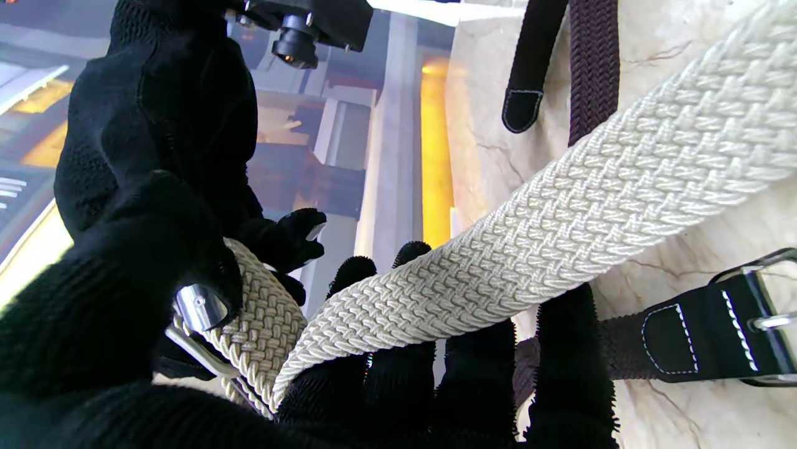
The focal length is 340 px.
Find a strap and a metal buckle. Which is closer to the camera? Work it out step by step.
Strap: at (521, 73), depth ≈ 29.3 cm
Metal buckle: at (773, 320), depth ≈ 11.2 cm
Compare the depths: 11.2 < 29.3
Closer to the camera: metal buckle
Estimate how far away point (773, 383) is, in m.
0.113
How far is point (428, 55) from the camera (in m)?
0.841
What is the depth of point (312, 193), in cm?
59.6
